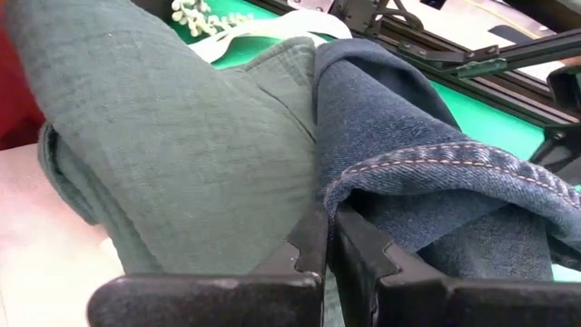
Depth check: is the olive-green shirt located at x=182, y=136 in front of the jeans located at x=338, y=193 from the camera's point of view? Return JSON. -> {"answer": false}
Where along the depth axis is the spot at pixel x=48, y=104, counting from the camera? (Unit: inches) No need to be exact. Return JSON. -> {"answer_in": 5}
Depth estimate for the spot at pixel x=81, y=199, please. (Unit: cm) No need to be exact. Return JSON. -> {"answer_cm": 14}
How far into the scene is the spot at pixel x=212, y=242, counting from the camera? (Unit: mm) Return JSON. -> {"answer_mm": 120}
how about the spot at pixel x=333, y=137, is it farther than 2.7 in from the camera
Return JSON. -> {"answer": true}
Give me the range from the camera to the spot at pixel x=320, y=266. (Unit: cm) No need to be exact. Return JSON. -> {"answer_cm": 6}
